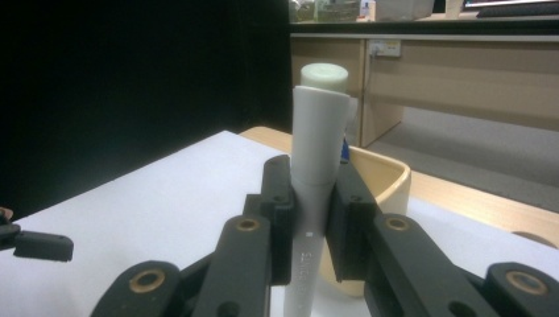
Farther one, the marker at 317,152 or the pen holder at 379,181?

pen holder

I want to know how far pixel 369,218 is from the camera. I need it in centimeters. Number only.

7.3

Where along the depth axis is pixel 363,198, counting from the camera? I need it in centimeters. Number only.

7.4

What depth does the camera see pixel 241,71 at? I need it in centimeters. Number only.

141.6

